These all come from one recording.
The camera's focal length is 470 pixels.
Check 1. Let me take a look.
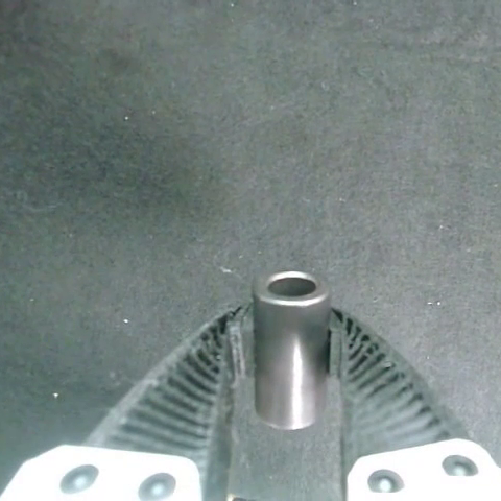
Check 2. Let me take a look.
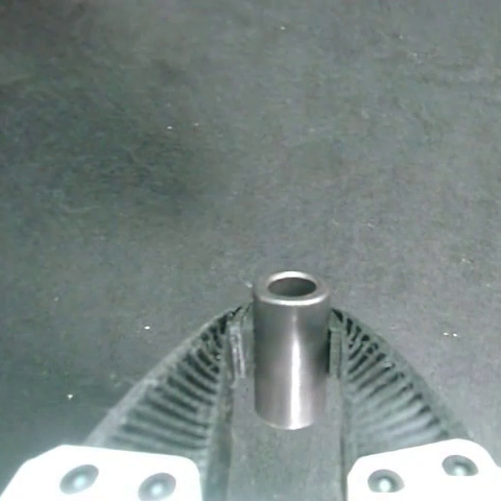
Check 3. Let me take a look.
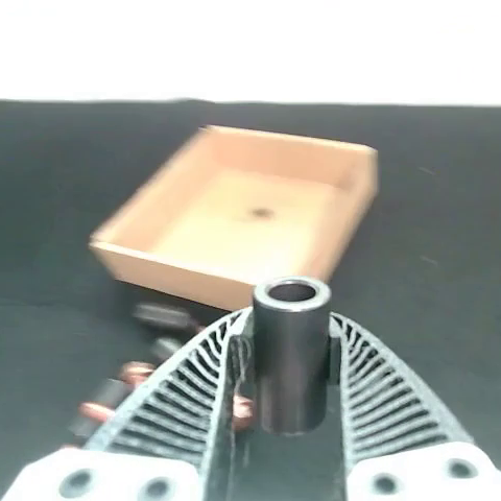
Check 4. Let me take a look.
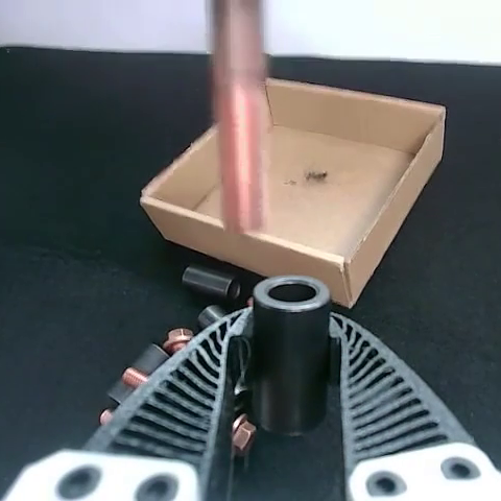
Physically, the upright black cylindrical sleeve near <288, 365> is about 4 cm in length.
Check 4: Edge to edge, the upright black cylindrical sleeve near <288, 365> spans 2 cm.
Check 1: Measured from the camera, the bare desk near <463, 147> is 21 cm away.
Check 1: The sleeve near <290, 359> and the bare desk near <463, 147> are 14 cm apart.
